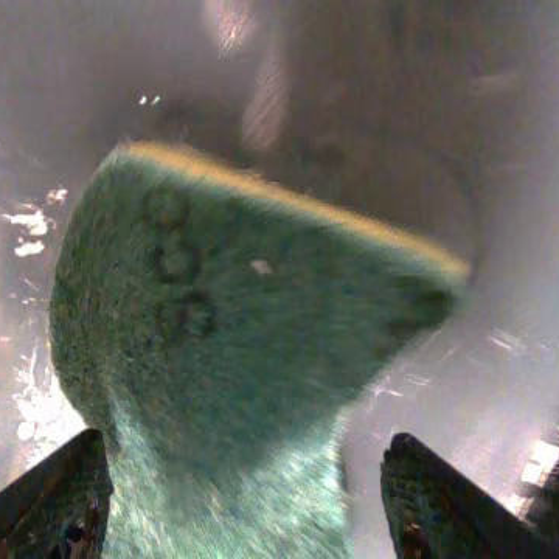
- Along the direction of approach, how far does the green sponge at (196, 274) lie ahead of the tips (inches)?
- About 0.8 inches, forward only.
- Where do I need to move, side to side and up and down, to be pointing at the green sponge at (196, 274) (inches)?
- You'd go 0.3 inches to the left and 1.1 inches up.
